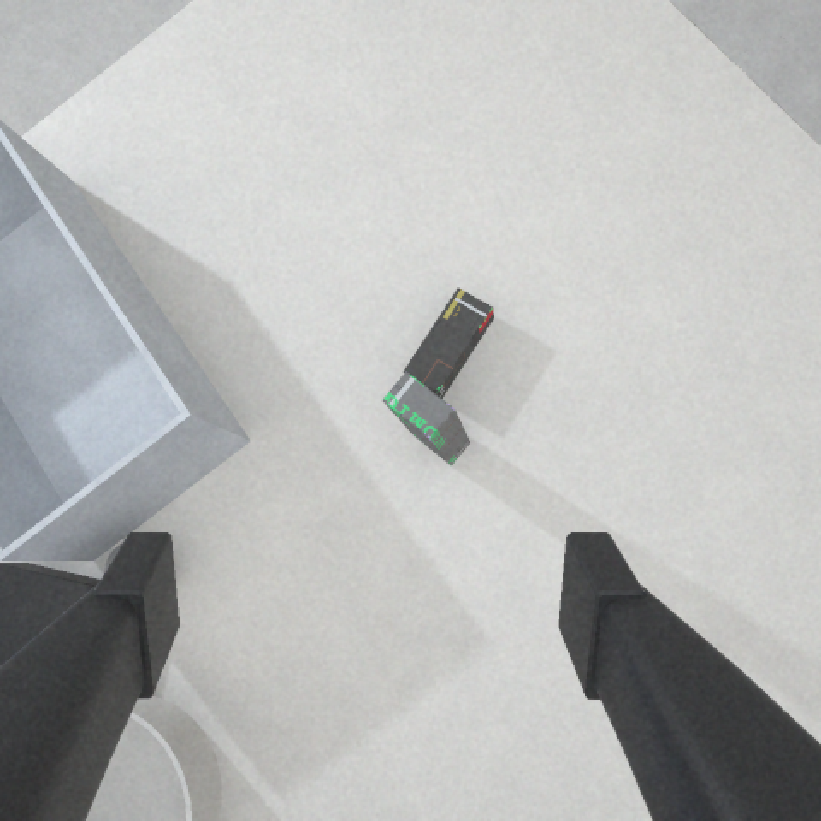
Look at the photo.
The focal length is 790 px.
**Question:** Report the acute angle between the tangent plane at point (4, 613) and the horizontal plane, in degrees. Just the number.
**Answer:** 0

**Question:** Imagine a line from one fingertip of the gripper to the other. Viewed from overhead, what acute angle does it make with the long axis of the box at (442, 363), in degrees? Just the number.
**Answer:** 56

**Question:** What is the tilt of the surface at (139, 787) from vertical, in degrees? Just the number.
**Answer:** 90

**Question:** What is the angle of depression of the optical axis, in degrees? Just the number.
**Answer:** 77

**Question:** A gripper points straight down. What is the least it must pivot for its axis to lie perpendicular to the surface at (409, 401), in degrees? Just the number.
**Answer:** 0

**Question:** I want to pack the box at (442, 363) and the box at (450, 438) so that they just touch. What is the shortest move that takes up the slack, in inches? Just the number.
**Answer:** 0.4

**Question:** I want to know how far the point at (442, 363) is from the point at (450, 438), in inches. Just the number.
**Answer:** 2.8

